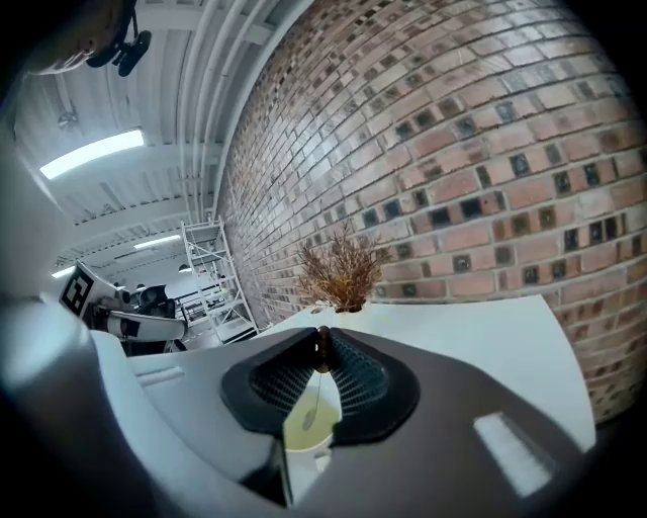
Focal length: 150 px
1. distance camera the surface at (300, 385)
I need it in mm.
Roughly 80 millimetres.
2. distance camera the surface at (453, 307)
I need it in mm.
Roughly 312 millimetres.
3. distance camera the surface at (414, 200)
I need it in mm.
Roughly 344 millimetres.
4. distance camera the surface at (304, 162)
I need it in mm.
Roughly 585 millimetres.
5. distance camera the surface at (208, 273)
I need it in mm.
Roughly 2098 millimetres.
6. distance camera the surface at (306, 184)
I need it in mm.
Roughly 609 millimetres.
